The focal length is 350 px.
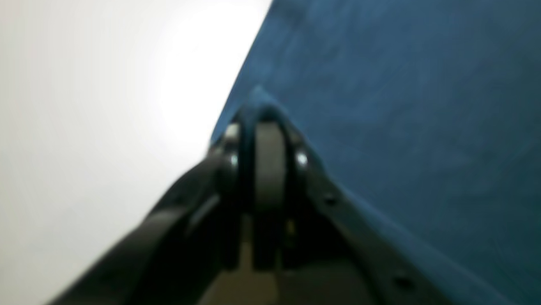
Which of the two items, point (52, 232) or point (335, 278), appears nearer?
point (335, 278)

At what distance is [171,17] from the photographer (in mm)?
200

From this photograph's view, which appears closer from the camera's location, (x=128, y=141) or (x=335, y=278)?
(x=335, y=278)

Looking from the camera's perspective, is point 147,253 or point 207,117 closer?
point 147,253

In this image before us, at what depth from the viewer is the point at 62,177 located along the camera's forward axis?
0.530ft

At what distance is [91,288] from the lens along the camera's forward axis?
56 millimetres

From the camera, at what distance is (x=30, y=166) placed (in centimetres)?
16.0

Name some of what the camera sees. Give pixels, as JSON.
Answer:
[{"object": "cloth", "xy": [446, 96]}]

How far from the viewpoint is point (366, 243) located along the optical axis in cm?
7.2

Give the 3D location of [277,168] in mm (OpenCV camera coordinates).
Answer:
(2, 5, 100)

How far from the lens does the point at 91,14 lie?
0.191 m

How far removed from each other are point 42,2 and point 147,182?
11.8 centimetres

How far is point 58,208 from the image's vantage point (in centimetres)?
15.7

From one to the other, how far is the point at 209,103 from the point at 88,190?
0.246ft

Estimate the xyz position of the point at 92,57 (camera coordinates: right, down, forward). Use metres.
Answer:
(-0.095, -0.050, 0.184)

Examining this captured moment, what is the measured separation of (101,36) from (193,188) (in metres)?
0.145

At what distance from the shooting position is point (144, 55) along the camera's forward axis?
19.0 centimetres

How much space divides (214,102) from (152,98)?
3.3 cm
